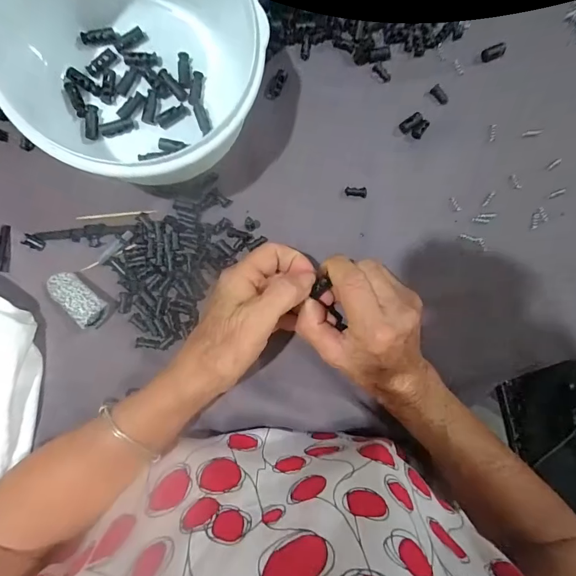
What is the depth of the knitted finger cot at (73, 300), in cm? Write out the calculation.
Endpoints: (53, 275), (100, 322)
Real size ≈ 5.0 cm
Size in the image = √((100 - 53)² + (322 - 275)²) = 66 px
Focal length ≈ 370 px
Depth = focal length · real size / size in the image = 370 · 5.0 / 66 = 28.0 cm
